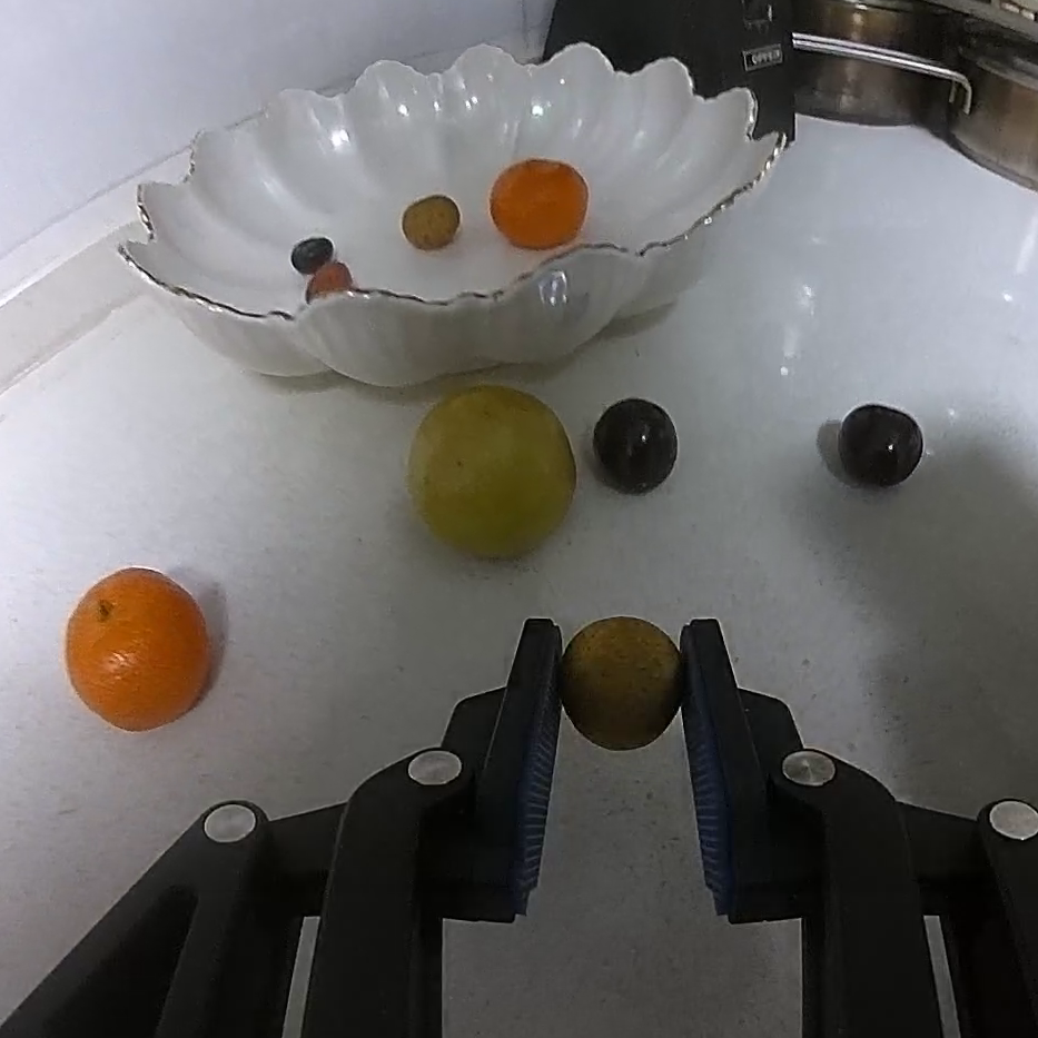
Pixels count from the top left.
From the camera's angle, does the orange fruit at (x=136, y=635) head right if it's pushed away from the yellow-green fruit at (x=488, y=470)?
no
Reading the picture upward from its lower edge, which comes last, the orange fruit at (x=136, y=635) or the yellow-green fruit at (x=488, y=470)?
the yellow-green fruit
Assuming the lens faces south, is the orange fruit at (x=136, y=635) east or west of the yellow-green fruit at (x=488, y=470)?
east
